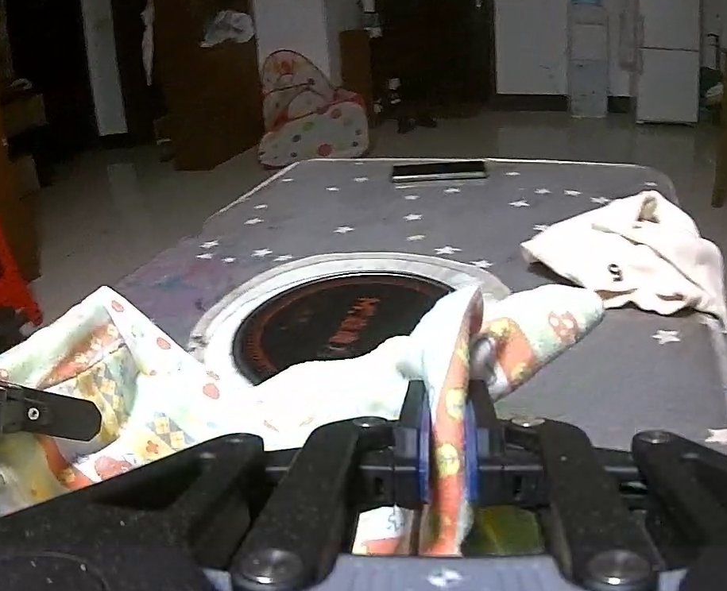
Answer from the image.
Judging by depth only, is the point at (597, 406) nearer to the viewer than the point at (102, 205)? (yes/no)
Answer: yes
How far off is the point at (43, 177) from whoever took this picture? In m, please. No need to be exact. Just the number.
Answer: 4.1
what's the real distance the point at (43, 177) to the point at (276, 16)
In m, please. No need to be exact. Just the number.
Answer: 2.2
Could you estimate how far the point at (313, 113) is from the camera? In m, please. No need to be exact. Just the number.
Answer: 3.5
